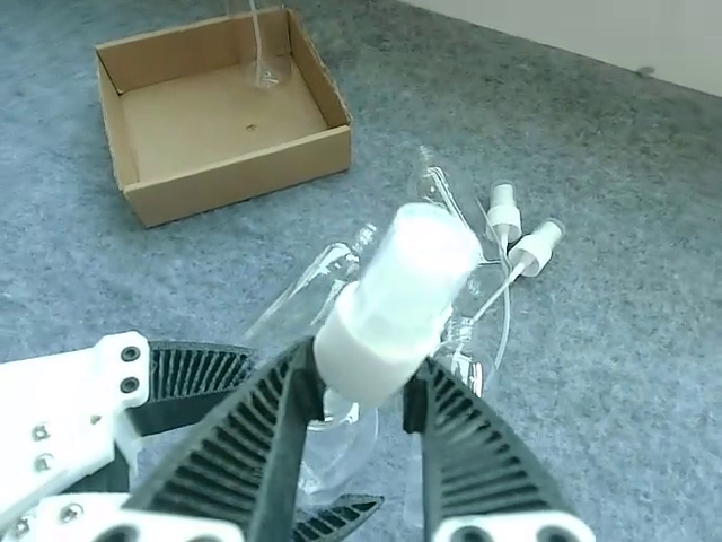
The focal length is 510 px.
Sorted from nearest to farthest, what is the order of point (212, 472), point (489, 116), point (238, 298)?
point (212, 472) → point (238, 298) → point (489, 116)

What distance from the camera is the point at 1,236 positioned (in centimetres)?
33.3

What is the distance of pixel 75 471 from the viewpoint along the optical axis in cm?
13.2

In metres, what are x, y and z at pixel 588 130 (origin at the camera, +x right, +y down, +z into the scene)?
(0.161, -0.106, 0.384)

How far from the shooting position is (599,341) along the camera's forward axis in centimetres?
30.8

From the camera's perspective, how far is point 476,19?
17.29 inches

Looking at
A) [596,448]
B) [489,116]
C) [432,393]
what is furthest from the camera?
[489,116]

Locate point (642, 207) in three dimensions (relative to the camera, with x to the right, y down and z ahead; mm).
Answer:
(186, -45, 353)

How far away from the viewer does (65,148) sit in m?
0.367

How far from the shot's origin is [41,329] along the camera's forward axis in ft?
0.998

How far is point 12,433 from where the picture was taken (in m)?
0.129

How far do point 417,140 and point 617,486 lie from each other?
25.5 cm

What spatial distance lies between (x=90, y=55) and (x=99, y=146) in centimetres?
9.8

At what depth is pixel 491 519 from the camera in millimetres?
77

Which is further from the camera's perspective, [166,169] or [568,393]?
[166,169]

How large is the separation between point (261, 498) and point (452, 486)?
31mm

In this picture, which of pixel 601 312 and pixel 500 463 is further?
pixel 601 312

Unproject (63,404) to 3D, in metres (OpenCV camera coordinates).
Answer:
(-0.085, 0.036, 0.140)

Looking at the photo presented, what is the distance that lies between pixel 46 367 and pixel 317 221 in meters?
0.214

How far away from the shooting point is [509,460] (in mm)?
89

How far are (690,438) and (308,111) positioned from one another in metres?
0.327

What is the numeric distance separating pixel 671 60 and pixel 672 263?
0.184 m

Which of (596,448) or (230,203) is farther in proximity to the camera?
(230,203)
